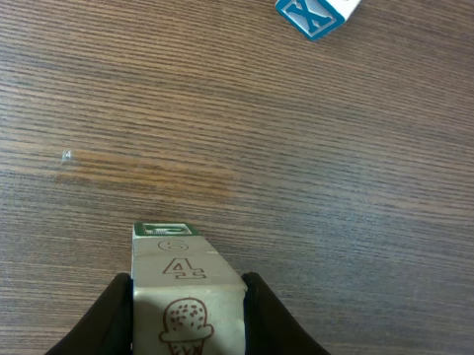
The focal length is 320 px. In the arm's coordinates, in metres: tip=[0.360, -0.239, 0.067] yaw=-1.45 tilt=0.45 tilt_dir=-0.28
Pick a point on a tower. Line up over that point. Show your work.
Tower: pixel (181, 306)
Spot straight below the gripper: (186, 291)
Offset right in the picture ≈ -0.003 m
Offset up in the picture ≈ 0.001 m
Picture right, in the arm's axes = (cos(yaw), sin(yaw)) = (cos(-1.45), sin(-1.45)) = (0.121, -0.993)
Picture up, in the arm's axes = (-sin(yaw), cos(yaw)) = (0.993, 0.121)
Move = offset right × picture right + offset up × picture up = -0.003 × (0.121, -0.993) + 0.001 × (0.993, 0.121) = (0.001, 0.003) m
Target = tip + move = (0.360, -0.239) + (0.001, 0.003) = (0.361, -0.236) m
Distance to move = √(0.001² + 0.003²) = 0.003 m
Already lined up (within 0.02 m)? 0.003 < 0.02, so yes
